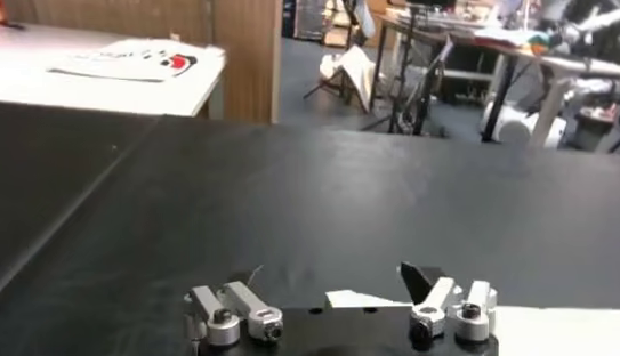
distance camera point (428, 245)
[centimetres]
Answer: Point (428, 245) sits about 32.9 centimetres away.
Checking: how far is point (128, 191) from point (534, 276)? [centimetres]
Answer: They're about 36.8 centimetres apart.
At what distance from the camera does point (534, 276) appear? [centimetres]
Answer: About 30.7 centimetres.
40 centimetres — is point (91, 67) closer than that to the camera?
Answer: no
For the log: distance between point (30, 192) and point (295, 67)? [centimetres]
Answer: Estimated: 417.8 centimetres.
How much extra depth does point (295, 67) have over point (128, 191)? [centimetres]
Answer: About 396.2 centimetres further away.
Is point (333, 256) out past 16 centimetres from the camera?
Answer: yes
